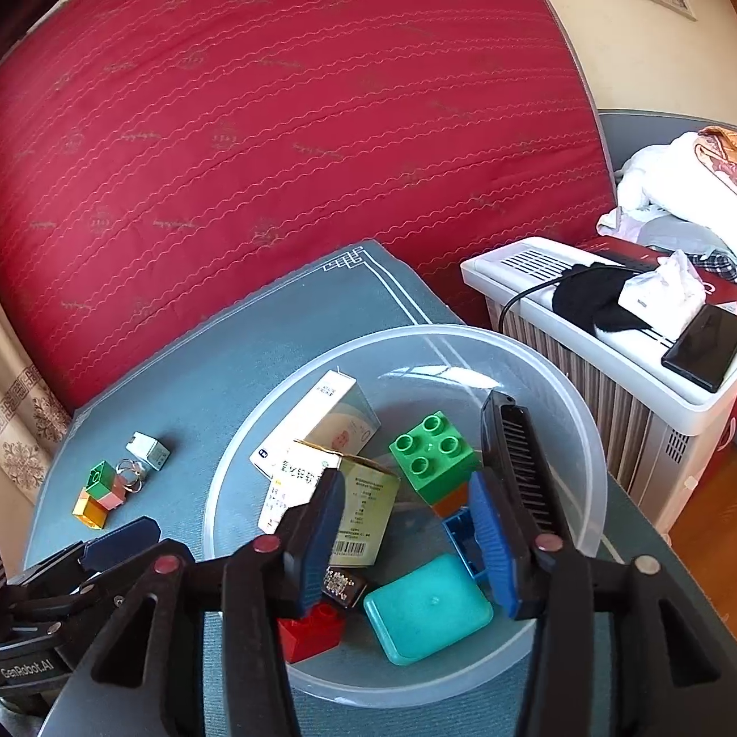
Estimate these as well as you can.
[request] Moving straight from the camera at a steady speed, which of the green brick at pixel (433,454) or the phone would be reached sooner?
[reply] the green brick
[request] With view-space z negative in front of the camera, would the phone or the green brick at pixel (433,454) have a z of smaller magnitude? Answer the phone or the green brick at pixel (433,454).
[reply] the green brick
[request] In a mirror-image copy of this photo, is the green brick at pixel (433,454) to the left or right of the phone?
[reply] right
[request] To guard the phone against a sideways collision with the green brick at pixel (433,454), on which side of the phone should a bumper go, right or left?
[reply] left
